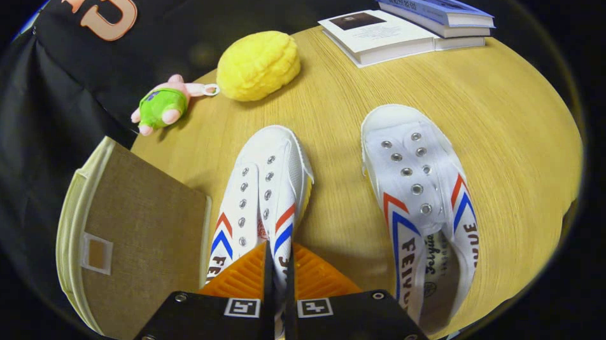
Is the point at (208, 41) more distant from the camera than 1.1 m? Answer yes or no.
no
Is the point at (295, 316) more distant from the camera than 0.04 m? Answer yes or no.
yes
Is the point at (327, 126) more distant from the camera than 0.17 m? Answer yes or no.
yes
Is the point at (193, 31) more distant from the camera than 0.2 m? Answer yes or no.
yes
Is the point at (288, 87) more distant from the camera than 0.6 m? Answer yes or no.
no
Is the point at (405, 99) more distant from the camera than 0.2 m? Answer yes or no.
yes
